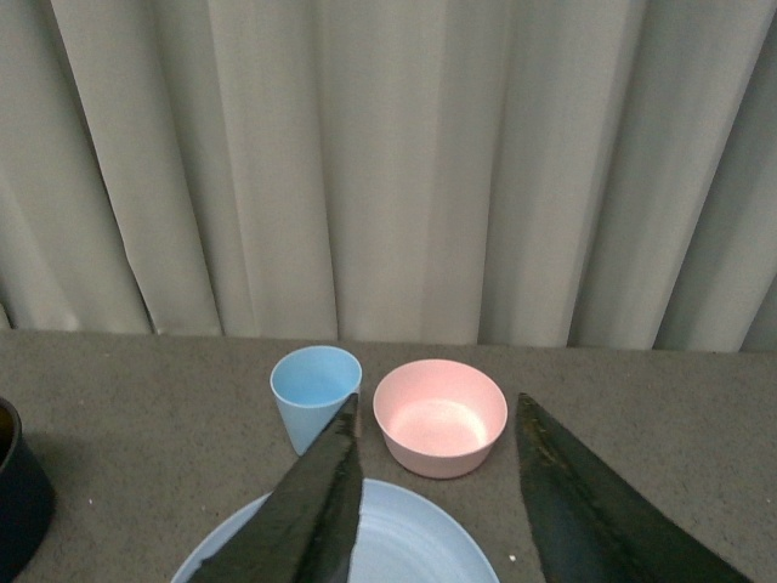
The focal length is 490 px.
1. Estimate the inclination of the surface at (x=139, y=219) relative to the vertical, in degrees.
7 deg
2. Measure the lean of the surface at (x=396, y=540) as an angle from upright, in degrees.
68 deg
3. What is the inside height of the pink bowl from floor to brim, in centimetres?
4.2 cm
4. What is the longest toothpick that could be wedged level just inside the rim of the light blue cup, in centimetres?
7.2 cm
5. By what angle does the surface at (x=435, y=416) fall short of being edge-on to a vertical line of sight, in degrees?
84 deg
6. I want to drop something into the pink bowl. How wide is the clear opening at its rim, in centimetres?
11.2 cm
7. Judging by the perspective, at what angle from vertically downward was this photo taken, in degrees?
59 deg
